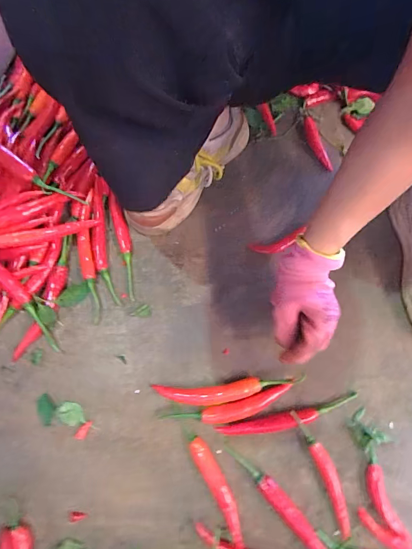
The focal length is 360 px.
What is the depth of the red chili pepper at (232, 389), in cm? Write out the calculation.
Endpoints: (155, 392), (297, 380)
Physical size ≈ 17.7 cm
Apparent size = √((297 - 155)² + (392 - 380)²) = 143 px
Distance = focal length · physical size / apparent size = 360 · 17.7 / 143 = 44.6 cm
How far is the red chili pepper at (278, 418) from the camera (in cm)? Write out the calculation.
Endpoints: (218, 431), (356, 396)
Physical size ≈ 17.3 cm
Apparent size = √((356 - 218)² + (431 - 396)²) = 142 px
Distance = focal length · physical size / apparent size = 360 · 17.3 / 142 = 43.9 cm
